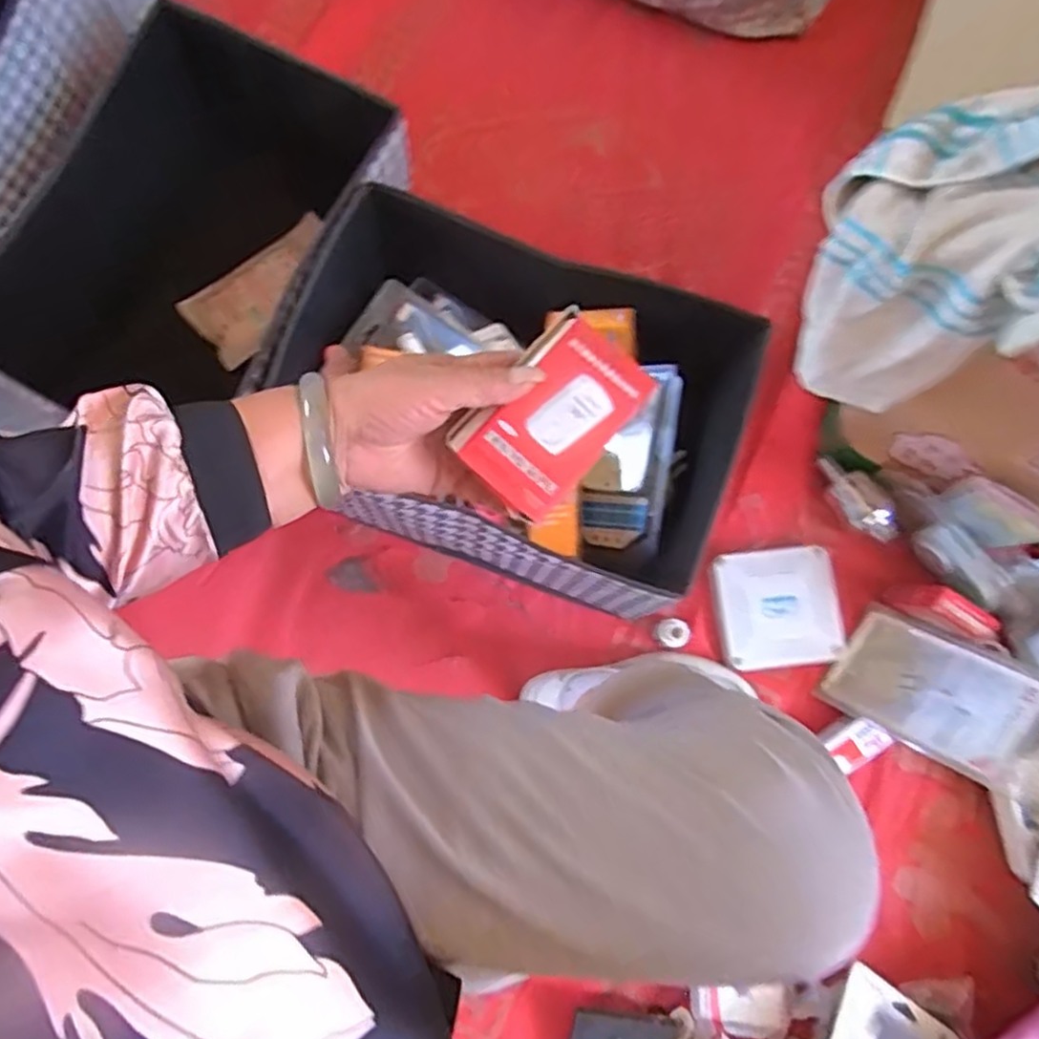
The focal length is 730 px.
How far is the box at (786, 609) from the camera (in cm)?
78.5
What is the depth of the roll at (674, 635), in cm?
78.0
